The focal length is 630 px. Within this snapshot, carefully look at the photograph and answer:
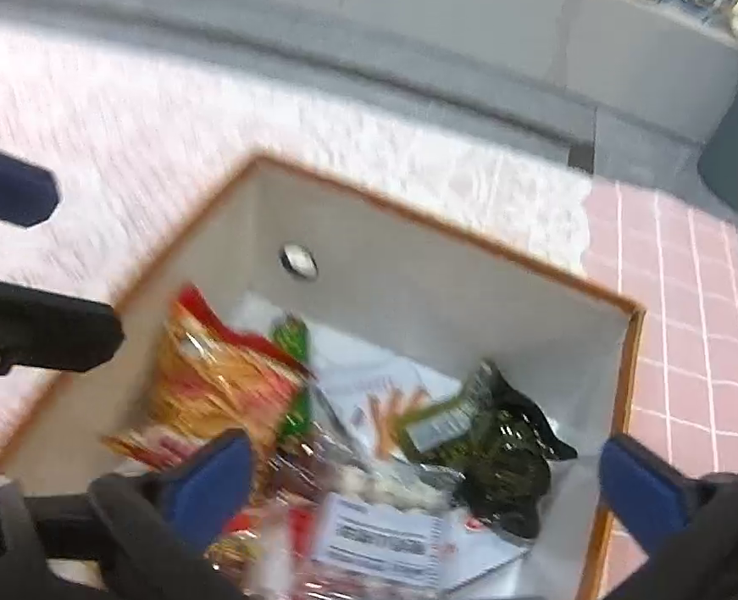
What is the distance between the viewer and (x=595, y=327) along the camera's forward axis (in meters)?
0.301

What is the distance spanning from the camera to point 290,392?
0.979 feet

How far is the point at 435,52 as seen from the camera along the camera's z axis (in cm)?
149.1

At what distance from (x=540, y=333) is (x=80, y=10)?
161.4cm

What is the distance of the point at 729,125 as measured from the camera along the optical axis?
123.7 centimetres

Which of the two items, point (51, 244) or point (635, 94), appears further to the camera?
point (635, 94)

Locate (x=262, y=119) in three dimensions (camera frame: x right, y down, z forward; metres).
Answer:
(-0.092, -0.152, 0.519)

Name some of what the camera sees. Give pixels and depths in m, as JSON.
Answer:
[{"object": "dark green packet", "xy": [507, 439], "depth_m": 0.301}, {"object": "white box", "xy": [439, 261], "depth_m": 0.314}, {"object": "pink-checked table", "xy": [685, 261], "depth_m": 0.490}]

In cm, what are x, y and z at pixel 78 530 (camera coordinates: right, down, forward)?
(-4.2, 3.3, 8.0)

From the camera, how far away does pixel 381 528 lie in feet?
0.845

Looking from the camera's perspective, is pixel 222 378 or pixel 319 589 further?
pixel 222 378

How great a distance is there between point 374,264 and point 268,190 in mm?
69

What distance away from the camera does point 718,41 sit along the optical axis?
3.970 ft

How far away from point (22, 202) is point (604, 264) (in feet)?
1.367

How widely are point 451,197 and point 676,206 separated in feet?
0.749

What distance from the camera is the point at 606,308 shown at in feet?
0.952

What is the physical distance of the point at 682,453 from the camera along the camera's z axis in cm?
36.3

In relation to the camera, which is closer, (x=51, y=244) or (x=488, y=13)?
(x=51, y=244)
